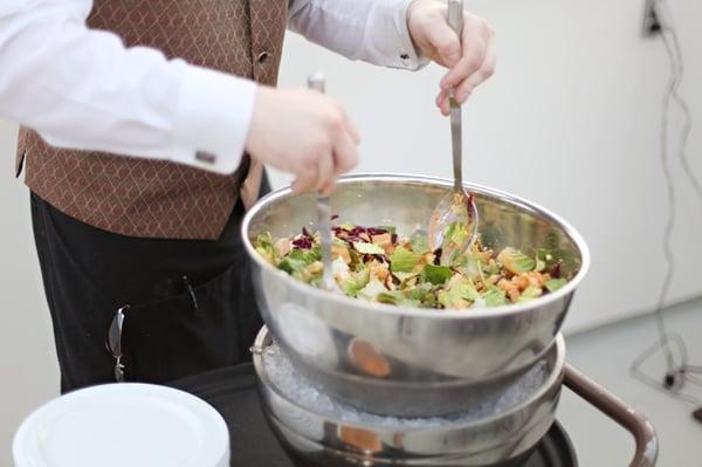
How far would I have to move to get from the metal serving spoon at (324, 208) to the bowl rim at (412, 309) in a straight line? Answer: About 0.7 ft, straight-line.
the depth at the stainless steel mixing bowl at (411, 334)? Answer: I'd say 5.0 ft.
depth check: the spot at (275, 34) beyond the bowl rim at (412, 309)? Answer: Yep.
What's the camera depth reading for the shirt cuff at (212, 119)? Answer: 5.3 ft or so.
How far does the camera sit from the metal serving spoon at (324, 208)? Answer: Depth: 5.6 ft.
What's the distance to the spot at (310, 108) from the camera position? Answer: Estimated at 5.2 ft.
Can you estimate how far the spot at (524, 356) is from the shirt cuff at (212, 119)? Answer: approx 1.5 ft
